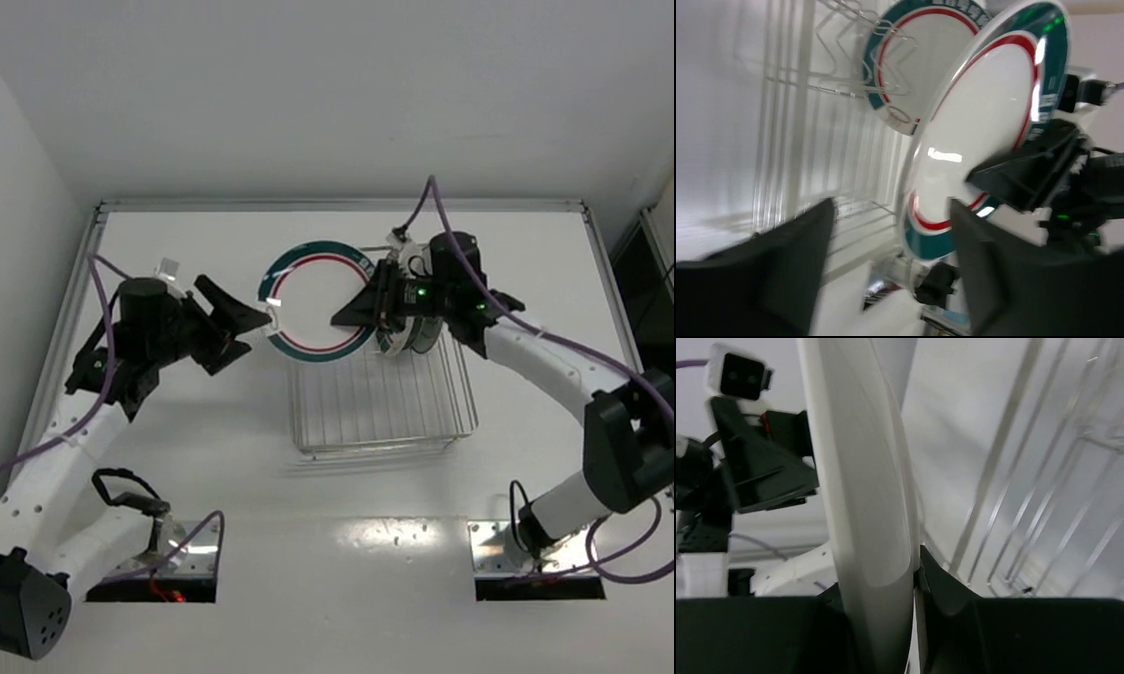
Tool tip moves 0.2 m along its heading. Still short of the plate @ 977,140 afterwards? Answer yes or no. no
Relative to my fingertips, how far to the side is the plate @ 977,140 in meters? Probably 0.071 m to the right.
